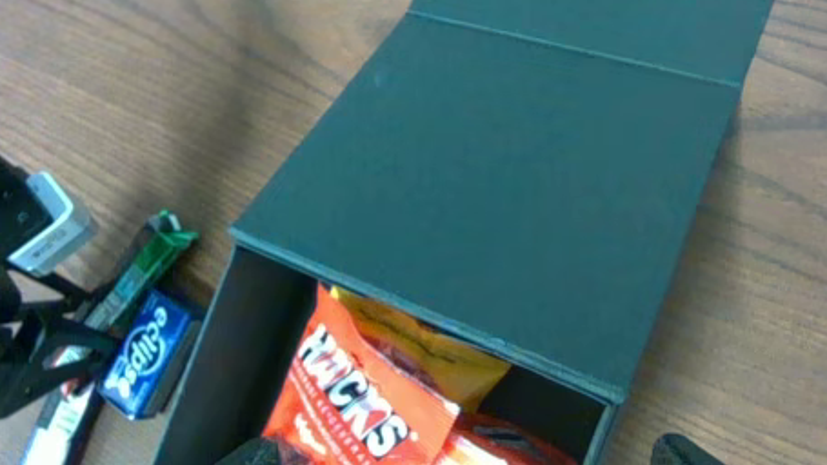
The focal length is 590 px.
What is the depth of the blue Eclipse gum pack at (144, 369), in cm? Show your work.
Real size ≈ 7.6 cm
Edges: (122, 411), (179, 306)
Size in the image = √((179 - 122)² + (411 - 306)²) = 119 px
Distance from the camera = focal length · real size / size in the image = 590 · 7.6 / 119 = 37.7 cm
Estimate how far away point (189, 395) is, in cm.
29.6
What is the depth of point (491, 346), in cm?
24.4
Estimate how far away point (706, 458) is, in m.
0.08
